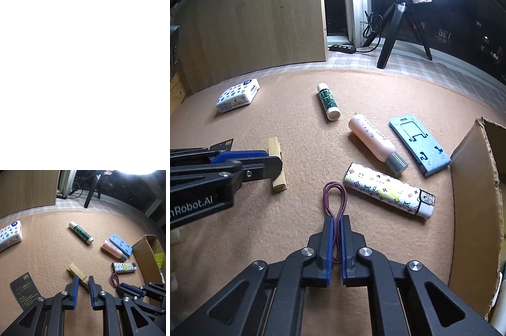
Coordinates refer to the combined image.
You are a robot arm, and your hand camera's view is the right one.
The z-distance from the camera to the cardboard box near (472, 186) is 91 millimetres.
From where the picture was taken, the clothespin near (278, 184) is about 136 millimetres away.
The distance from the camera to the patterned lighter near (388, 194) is 121 millimetres.
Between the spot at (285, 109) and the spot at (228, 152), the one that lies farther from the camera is the spot at (285, 109).
